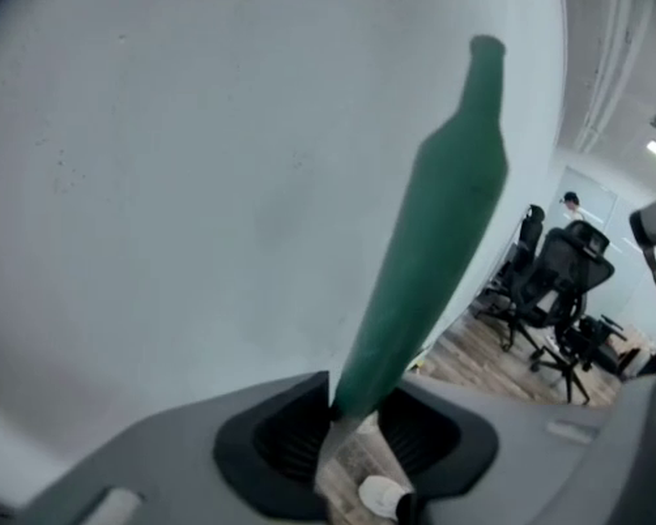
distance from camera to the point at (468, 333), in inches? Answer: 43.7
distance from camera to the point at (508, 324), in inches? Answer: 47.1
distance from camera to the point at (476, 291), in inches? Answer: 49.3
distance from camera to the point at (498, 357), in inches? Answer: 37.6
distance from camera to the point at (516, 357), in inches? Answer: 38.5
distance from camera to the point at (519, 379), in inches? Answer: 31.4
